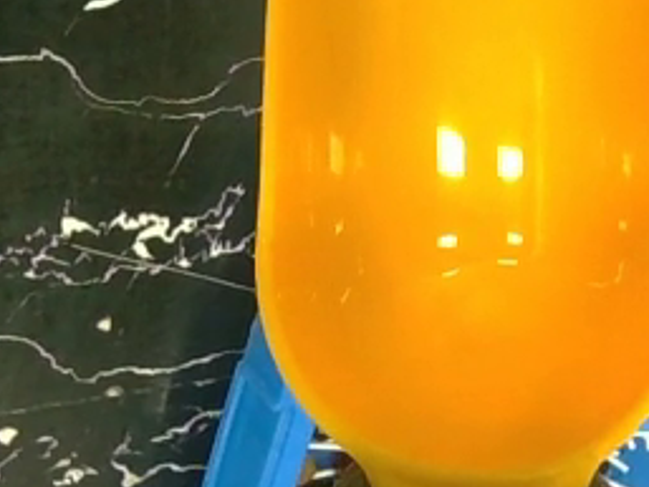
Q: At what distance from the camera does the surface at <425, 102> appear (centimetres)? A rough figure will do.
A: 11
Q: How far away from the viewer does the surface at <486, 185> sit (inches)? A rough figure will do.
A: 4
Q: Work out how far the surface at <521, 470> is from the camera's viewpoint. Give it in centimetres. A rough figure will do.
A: 11
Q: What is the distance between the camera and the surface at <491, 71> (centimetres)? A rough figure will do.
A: 11
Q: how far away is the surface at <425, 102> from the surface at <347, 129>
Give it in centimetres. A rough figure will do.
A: 1
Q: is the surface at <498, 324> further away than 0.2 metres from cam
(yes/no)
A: No
